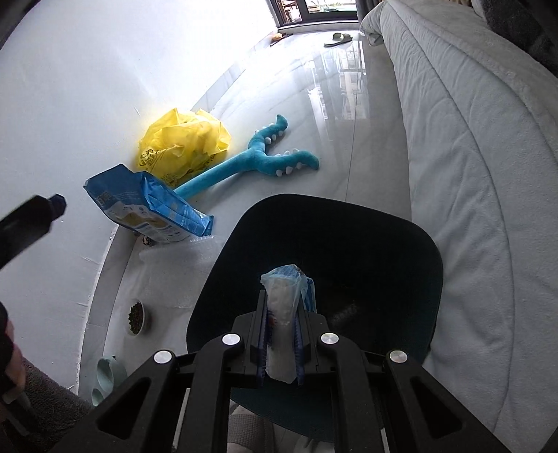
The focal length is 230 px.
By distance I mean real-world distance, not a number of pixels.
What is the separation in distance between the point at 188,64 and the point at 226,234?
849mm

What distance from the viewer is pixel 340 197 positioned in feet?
1.799

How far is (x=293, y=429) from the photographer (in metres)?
0.132

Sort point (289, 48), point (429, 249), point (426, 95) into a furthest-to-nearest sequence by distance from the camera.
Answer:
point (289, 48) > point (426, 95) > point (429, 249)

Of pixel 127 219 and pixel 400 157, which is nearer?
pixel 127 219

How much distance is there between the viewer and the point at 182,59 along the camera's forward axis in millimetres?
742

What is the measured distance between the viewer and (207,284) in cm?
22.4

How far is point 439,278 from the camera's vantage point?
0.512 ft

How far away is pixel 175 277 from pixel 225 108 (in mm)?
799

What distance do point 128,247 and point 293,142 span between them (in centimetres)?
69.3

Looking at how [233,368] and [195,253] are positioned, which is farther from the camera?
[195,253]

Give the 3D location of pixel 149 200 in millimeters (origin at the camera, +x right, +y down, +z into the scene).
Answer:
(-266, -56, 406)

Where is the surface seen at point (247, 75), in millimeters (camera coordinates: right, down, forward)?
(-185, -884, 1094)

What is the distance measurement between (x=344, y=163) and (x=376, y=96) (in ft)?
1.306

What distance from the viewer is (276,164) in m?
0.611

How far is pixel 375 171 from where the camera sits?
0.555 metres

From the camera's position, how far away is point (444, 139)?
161mm
